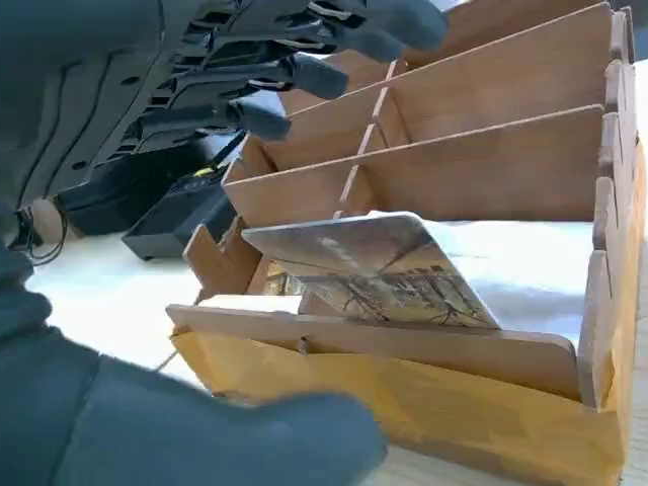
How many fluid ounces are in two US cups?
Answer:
16 fluid ounces
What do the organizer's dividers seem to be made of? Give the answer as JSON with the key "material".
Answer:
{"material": "wood"}
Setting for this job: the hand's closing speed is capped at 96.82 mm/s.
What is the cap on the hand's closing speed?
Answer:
96.82 mm/s
Please determine whether the picture card at <375, 272> is closer to the camera than the surface at <275, 378>.
Answer:
Yes.
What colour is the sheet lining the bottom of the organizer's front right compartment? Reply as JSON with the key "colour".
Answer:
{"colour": "white"}
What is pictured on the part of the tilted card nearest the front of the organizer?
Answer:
Bare, branching trees
